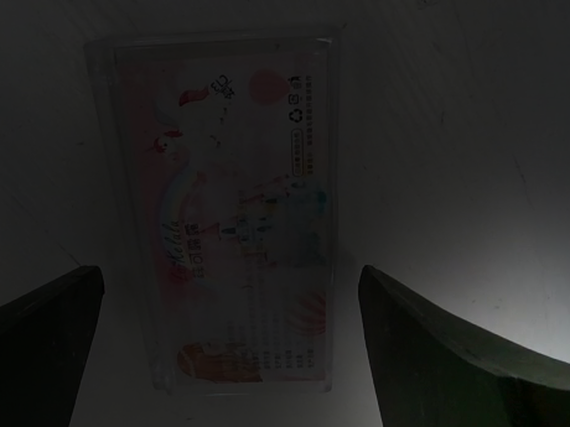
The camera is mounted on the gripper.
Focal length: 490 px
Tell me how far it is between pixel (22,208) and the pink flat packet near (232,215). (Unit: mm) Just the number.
68
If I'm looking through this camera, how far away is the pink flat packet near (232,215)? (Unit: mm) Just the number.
133
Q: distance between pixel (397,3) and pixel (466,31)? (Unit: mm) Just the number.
20
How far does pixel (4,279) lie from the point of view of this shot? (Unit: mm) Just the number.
157
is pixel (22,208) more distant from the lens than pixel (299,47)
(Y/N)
Y
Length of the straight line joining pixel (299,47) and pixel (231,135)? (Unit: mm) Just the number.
27
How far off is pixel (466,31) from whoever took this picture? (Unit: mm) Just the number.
128
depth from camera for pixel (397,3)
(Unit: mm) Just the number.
124
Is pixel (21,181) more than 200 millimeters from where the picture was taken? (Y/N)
N
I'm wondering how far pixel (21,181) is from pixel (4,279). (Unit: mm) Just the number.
39
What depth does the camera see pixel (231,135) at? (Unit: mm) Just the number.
123
